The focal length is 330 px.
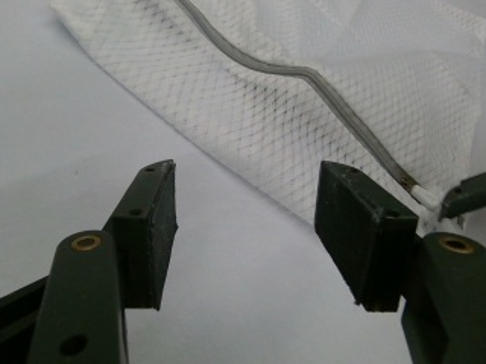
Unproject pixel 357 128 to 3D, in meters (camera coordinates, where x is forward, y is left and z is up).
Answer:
(0.226, -0.075, 0.036)

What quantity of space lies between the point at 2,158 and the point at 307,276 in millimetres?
155

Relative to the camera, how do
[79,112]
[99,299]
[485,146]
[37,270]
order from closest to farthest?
[99,299] → [37,270] → [79,112] → [485,146]

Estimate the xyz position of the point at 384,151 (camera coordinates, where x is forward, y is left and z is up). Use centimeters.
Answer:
(22.8, -9.4, 2.1)

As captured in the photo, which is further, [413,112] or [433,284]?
[413,112]

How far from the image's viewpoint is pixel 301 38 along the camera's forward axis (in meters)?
0.267

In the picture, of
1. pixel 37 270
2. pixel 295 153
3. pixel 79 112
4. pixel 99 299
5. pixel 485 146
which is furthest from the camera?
pixel 485 146

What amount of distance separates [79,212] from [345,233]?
4.33 inches

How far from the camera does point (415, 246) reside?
78 millimetres

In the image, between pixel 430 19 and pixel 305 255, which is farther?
pixel 430 19

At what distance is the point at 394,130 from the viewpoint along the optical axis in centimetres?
24.3

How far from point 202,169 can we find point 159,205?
9.1 centimetres

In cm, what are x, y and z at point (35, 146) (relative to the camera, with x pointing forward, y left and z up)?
(14.3, 9.6, 1.6)

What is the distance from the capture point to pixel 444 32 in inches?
14.83

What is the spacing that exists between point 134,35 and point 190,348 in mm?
177

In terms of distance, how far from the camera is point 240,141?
0.635 feet

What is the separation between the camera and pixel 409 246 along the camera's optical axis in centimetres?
7.8

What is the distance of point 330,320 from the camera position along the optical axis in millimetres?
167

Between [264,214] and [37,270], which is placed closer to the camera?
[37,270]

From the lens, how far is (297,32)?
0.268 m

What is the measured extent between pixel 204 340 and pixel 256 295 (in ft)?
0.105

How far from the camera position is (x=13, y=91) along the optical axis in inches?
5.92

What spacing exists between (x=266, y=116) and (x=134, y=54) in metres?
0.088
